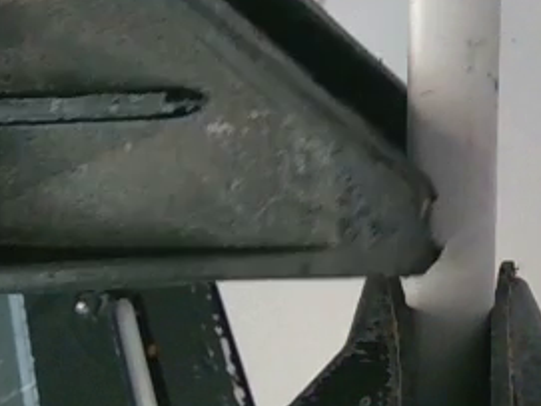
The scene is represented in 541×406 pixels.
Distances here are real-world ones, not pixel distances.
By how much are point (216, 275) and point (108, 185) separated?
1.9 cm

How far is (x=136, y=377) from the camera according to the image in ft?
1.543

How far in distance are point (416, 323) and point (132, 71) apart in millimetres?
49

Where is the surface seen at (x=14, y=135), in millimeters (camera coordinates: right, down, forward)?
(-33, -9, 126)

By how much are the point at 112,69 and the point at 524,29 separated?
33.4 cm

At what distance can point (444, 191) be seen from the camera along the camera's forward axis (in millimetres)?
114

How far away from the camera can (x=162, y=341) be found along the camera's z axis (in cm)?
47.3

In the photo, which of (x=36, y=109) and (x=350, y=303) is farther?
(x=350, y=303)

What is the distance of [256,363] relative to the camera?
0.431 metres

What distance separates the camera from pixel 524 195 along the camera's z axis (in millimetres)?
376

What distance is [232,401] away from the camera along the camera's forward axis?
0.429 meters

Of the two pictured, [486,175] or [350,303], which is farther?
[350,303]

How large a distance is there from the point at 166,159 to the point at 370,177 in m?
0.028

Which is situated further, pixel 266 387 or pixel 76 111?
pixel 266 387

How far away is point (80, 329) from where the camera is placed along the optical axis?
0.509 meters

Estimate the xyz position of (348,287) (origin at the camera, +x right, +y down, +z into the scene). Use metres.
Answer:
(0.038, 0.040, 0.415)

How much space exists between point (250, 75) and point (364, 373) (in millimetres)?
39

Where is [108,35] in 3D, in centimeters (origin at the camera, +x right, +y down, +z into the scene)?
(-2.0, -2.2, 11.8)

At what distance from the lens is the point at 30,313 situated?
0.539 metres

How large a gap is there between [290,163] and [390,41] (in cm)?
36.6

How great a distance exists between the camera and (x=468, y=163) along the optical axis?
113 millimetres
